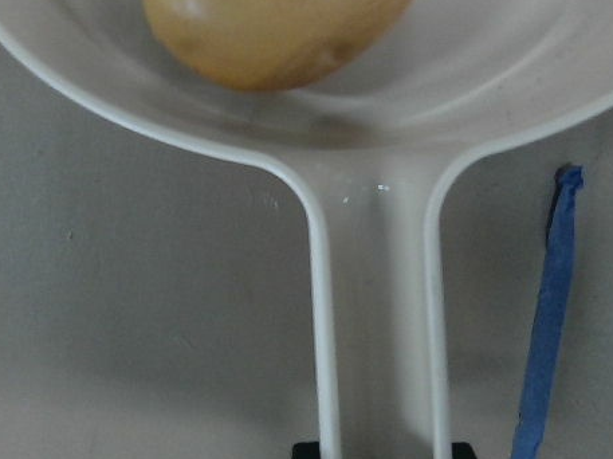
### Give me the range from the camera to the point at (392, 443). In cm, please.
Approximately 13.9 cm

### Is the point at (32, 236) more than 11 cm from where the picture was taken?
Yes

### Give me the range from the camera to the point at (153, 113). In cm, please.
Approximately 18.1 cm

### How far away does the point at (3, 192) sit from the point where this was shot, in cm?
Approximately 21.4 cm

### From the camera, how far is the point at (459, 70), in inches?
Approximately 7.9 in

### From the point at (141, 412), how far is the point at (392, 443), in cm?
Approximately 11.1 cm

